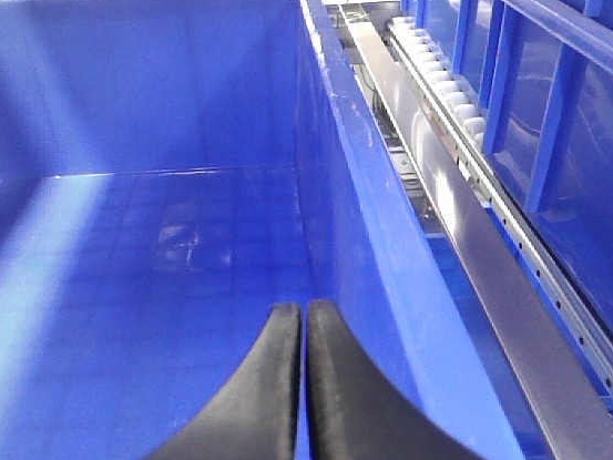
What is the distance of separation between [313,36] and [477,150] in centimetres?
29.6

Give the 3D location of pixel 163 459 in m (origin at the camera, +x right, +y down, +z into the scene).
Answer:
(-0.016, 0.026, 0.065)

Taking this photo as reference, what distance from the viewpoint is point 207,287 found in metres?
0.409

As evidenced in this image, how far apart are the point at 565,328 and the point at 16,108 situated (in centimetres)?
50.0

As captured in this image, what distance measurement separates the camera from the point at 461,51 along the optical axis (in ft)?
2.264

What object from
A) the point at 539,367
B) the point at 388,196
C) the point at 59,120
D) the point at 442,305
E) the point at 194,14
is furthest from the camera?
the point at 59,120

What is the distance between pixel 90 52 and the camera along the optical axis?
468 millimetres

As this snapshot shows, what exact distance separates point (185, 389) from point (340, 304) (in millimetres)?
129

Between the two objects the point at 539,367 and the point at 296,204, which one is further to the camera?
the point at 296,204

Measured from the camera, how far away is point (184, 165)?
21.25 inches

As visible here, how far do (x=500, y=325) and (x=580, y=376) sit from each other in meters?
0.054

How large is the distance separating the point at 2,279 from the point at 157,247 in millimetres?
115

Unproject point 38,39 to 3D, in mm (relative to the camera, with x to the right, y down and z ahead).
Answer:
(-227, -162, 458)

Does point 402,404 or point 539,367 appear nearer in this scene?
point 402,404

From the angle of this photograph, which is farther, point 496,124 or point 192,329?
point 496,124

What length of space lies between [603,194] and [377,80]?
0.384 metres

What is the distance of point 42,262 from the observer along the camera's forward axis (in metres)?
0.435

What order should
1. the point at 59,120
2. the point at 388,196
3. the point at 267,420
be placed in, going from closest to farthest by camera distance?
the point at 267,420
the point at 388,196
the point at 59,120

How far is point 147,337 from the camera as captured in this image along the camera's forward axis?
0.369 meters

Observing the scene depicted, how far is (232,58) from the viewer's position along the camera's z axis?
0.481 metres

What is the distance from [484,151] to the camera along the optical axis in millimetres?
569

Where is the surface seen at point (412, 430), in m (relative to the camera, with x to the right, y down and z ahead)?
(0.014, 0.026, 0.072)

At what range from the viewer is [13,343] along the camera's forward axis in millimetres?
367
